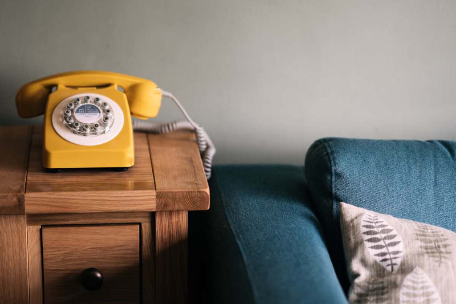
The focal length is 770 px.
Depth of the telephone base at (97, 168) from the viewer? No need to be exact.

Approx. 1.19 m

